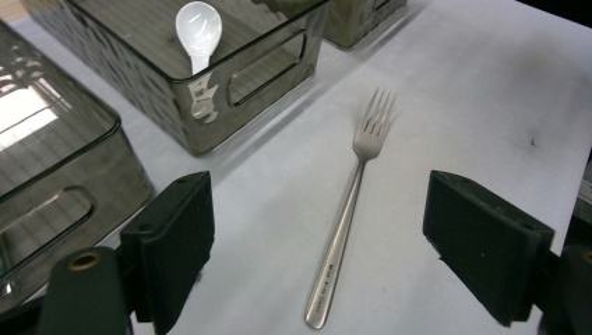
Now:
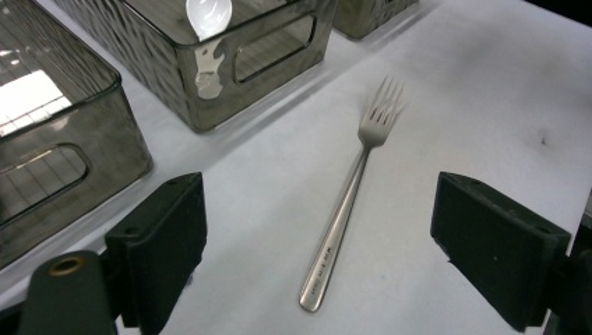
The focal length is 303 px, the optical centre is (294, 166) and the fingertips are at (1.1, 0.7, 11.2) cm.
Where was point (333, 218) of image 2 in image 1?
[333, 235]
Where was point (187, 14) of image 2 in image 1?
[178, 34]
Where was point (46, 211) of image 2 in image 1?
[56, 249]
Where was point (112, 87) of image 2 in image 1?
[113, 129]
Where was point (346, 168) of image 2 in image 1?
[343, 182]
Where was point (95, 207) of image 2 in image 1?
[101, 239]
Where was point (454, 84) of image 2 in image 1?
[444, 89]
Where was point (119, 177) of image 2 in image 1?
[123, 208]
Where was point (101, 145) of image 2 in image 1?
[105, 181]
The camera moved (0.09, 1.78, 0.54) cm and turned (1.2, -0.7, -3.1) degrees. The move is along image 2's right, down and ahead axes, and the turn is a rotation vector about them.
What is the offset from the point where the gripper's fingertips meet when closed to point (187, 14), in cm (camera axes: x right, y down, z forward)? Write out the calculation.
Match in image 1: (178, 34)
Lens distortion: small
Corrected for the turn = (178, 34) rotated by (-1.2, 0.7, 3.1) degrees = (190, 36)
Disparity in y = 36 - 14 = 22 px
Pixels from centre = 36 - 166 = -130 px
Depth = (focal length * move down - pixels from centre * move ahead) / disparity = (303 * 1.78 - (-130) * 0.54) / 22 = (539.34 - (-70.2)) / 22 = 609.54 / 22 = 27.7 cm
Right of the camera: about -9.9 cm
Down from the camera: about -14.1 cm
From the fingertips = (right, down, depth) - fingertips = (-9.9, -14.1, 27.7) - (1.1, 0.7, 11.2) = (-11.0, -14.8, 16.5) cm
Between the fingers? no
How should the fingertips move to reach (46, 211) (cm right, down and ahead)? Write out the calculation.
Match in image 1: (56, 249)
Lens distortion: small
Corrected for the turn = (56, 249) rotated by (-1.2, 0.7, 3.1) degrees = (56, 242)
Disparity in y = 242 - 211 = 31 px
Pixels from centre = 242 - 166 = 76 px
Depth = (focal length * move down - pixels from centre * move ahead) / disparity = (303 * 1.78 - 76 * 0.54) / 31 = (539.34 - 41.04) / 31 = 498.3 / 31 = 16.1 cm
Right of the camera = (x - centre x) * depth / focal length = (46 - 294) * 16.1 / 303 = -13.2 cm
Down from the camera = (y - centre y) * depth / focal length = (211 - 166) * 16.1 / 303 = 2.4 cm
From the fingertips = (right, down, depth) - fingertips = (-13.2, 2.4, 16.1) - (1.1, 0.7, 11.2) = (-14.3, 1.7, 4.9) cm
Between the fingers? no
